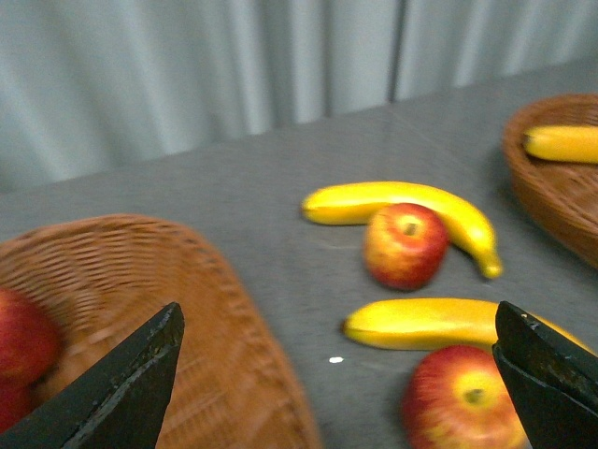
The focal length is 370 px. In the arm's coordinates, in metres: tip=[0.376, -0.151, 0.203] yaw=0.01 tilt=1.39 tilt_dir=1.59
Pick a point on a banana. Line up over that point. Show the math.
Banana: at (420, 323)
Where the gripper would land: below the picture
Error right in the picture: about 0.073 m
Error up in the picture: about 0.096 m
Picture right, in the arm's axes = (cos(yaw), sin(yaw)) = (cos(0.01), sin(0.01)) = (1.000, 0.010)
Picture up, in the arm's axes = (-sin(yaw), cos(yaw)) = (-0.010, 1.000)
Move = error right * picture right + error up * picture up = 0.073 * (1.000, 0.010) + 0.096 * (-0.010, 1.000) = (0.072, 0.097) m
Target = tip + move = (0.376, -0.151) + (0.072, 0.097) = (0.448, -0.054) m
Length of the move = sqrt(0.072^2 + 0.097^2) = 0.121 m
Lined up before moving (within 0.02 m)? 0.121 >= 0.02, so no
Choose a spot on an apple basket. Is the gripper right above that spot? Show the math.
Apple basket: at (100, 273)
Where the gripper would land: below the picture
Error right in the picture: about -0.184 m
Error up in the picture: about 0.153 m
Picture right, in the arm's axes = (cos(yaw), sin(yaw)) = (cos(0.01), sin(0.01)) = (1.000, 0.010)
Picture up, in the arm's axes = (-sin(yaw), cos(yaw)) = (-0.010, 1.000)
Move = error right * picture right + error up * picture up = -0.184 * (1.000, 0.010) + 0.153 * (-0.010, 1.000) = (-0.186, 0.151) m
Target = tip + move = (0.376, -0.151) + (-0.186, 0.151) = (0.190, 0.000) m
Length of the move = sqrt((-0.186)^2 + 0.151^2) = 0.240 m
Lined up (within 0.02 m)? 0.240 >= 0.02, so no
